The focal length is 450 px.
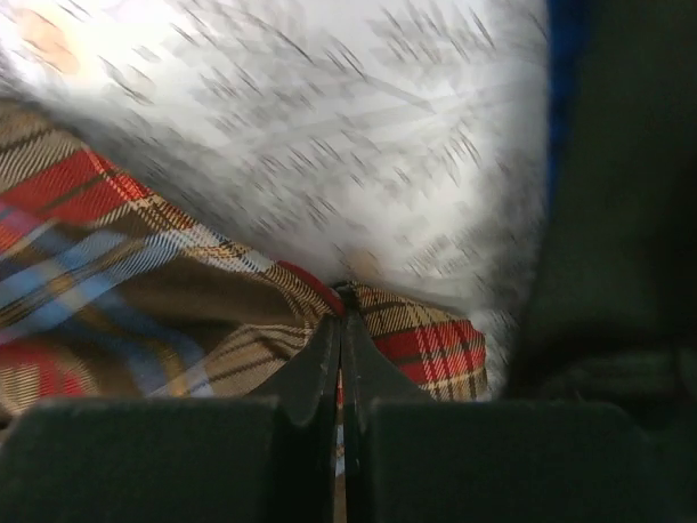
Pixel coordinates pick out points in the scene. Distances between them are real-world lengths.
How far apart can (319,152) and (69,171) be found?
0.241 feet

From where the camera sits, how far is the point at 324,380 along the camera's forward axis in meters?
0.09

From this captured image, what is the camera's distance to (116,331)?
154 millimetres

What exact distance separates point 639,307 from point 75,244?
0.519 ft

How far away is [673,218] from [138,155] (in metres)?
0.14

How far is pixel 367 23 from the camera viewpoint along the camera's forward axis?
0.11 metres

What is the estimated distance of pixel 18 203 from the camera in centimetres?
13.3

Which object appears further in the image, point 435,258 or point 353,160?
point 435,258

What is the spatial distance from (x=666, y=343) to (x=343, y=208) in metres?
0.09

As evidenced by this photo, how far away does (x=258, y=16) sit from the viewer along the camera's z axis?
0.11m

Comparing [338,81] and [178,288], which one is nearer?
[338,81]

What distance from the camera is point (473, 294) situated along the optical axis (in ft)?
0.53

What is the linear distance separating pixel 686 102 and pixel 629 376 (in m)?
0.06

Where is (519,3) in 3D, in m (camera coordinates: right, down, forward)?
(0.041, -0.061, 0.107)

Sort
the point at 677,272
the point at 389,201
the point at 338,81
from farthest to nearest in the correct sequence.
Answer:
1. the point at 389,201
2. the point at 338,81
3. the point at 677,272

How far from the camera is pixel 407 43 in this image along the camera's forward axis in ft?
0.37

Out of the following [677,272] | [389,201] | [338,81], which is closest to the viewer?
[677,272]

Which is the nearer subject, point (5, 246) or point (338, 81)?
point (338, 81)

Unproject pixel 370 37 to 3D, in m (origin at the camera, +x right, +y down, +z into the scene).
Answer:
(0.005, -0.056, 0.112)

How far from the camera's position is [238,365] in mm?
156

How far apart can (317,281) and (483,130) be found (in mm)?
69

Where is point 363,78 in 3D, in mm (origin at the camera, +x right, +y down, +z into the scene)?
(4, -48, 118)

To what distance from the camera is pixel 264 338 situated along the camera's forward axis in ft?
0.51
